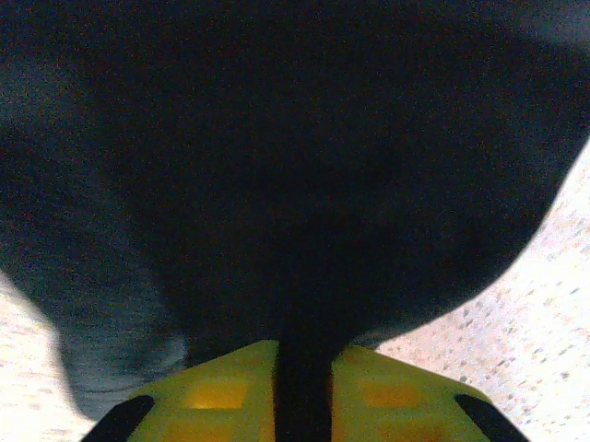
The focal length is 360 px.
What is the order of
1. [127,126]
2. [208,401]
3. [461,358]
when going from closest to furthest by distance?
[208,401] → [127,126] → [461,358]

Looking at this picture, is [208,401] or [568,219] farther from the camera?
[568,219]

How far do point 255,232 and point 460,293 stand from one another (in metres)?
0.083

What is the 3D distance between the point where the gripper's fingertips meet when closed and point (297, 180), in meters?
0.053

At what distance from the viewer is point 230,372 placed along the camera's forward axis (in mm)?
73

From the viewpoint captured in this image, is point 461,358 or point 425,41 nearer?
point 425,41

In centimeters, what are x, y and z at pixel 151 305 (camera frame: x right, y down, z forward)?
(-4.8, 2.7, 11.8)

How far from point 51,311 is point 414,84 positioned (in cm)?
13.6

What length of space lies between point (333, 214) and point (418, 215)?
0.031 m

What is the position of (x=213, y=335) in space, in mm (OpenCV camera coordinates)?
(-29, 38, 124)

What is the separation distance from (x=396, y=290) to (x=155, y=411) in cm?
9.4

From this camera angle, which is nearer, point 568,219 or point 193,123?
point 193,123

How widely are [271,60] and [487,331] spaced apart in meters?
0.134

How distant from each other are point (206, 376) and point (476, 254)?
0.351 ft

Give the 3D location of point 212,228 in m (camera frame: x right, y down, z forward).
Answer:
(-0.026, 0.001, 0.114)

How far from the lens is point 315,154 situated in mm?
112

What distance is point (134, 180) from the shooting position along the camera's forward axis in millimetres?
107

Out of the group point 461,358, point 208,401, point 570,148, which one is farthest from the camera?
point 461,358

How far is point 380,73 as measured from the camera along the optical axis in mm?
108

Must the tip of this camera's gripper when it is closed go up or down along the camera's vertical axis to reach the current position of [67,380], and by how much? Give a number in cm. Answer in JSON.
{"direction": "down", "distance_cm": 2.1}

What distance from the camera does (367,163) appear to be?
11.5cm

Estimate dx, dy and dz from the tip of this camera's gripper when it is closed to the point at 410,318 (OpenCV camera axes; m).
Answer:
(0.042, 0.001, 0.044)

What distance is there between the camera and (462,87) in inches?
4.46

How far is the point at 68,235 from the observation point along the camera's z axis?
0.109 meters

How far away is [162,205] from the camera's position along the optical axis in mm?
110

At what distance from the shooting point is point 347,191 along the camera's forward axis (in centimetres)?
11.6

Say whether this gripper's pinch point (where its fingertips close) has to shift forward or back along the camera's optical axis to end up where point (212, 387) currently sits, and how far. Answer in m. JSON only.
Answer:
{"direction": "back", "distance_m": 0.021}
